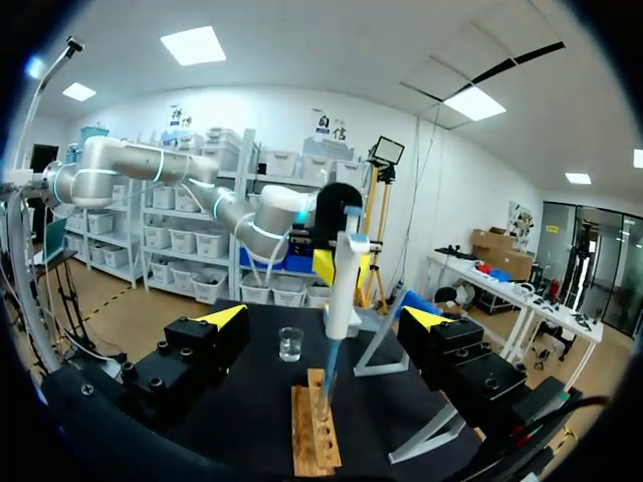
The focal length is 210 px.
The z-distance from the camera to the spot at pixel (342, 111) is 231 cm.
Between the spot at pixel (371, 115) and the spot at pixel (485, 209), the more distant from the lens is the spot at pixel (485, 209).
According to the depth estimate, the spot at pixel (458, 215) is 278 cm from the camera.
